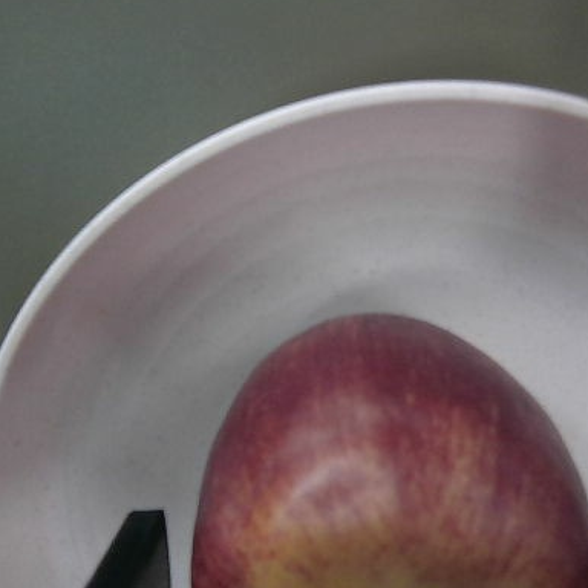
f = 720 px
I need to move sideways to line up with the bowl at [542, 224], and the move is 3 centimetres to the right.
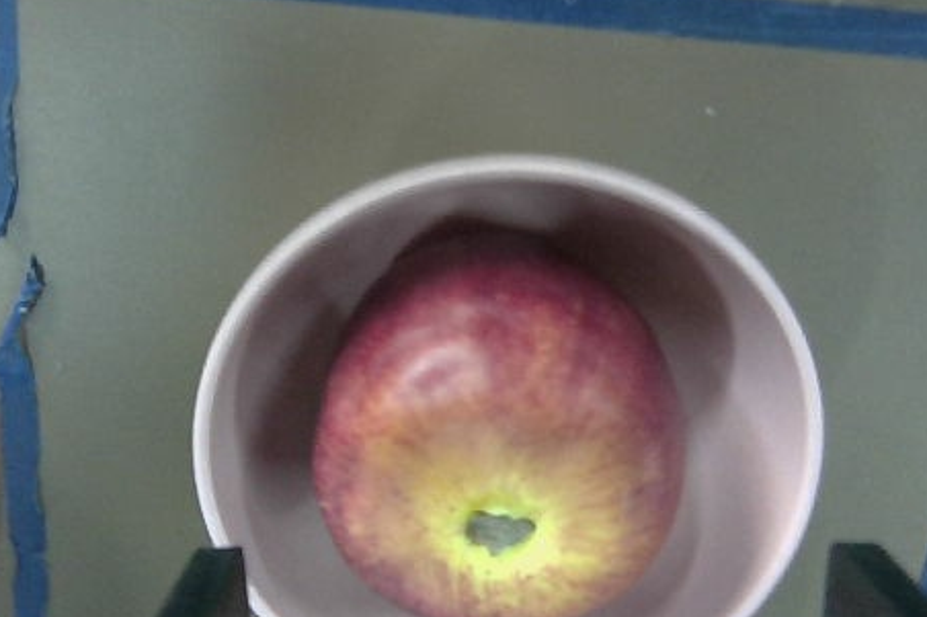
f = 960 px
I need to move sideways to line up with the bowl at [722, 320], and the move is 4 centimetres to the right.
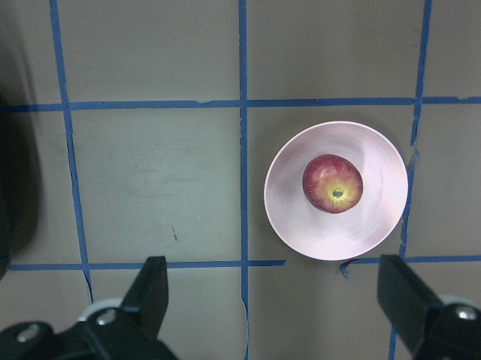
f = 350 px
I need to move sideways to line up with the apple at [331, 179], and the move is 9 centimetres to the right.
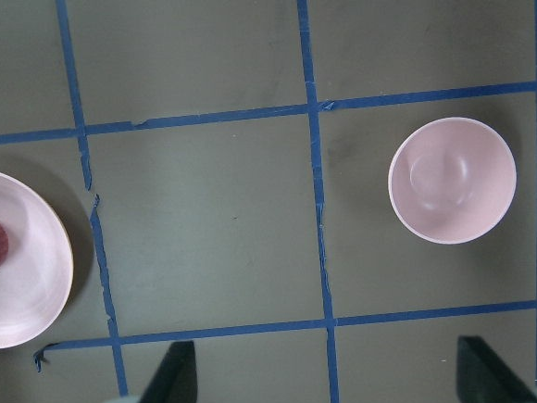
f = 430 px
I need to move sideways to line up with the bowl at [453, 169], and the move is 15 centimetres to the right.
